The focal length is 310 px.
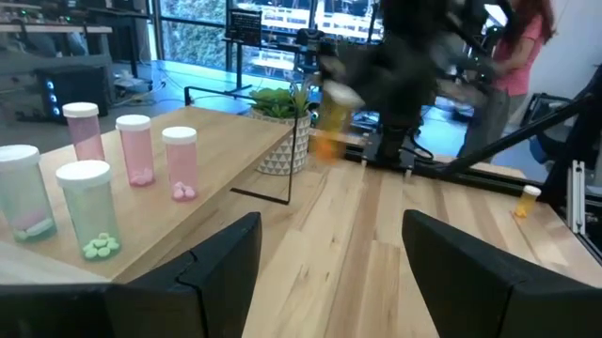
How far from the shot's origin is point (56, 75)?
256.4cm

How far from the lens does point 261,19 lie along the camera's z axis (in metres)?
3.732

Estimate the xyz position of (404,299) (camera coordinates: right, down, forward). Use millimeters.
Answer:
(128, 162, 385)

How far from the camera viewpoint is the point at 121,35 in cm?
349.6

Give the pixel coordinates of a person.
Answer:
(522, 47)

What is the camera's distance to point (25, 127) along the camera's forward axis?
8.386 ft

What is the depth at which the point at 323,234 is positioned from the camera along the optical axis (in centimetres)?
48.5

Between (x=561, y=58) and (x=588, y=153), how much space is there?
392.2cm

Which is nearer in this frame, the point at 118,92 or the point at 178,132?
the point at 178,132

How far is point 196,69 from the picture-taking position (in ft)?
14.694

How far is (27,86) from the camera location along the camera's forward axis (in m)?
2.686

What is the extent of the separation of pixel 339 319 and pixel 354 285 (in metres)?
0.059

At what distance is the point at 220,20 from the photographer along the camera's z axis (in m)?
4.028

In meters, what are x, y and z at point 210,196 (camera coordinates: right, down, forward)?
(-0.086, 0.023, 0.279)

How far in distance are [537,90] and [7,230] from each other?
15.624ft

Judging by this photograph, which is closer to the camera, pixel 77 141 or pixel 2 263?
pixel 2 263

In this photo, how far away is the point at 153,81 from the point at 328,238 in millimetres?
4280

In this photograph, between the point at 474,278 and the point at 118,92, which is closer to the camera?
the point at 474,278
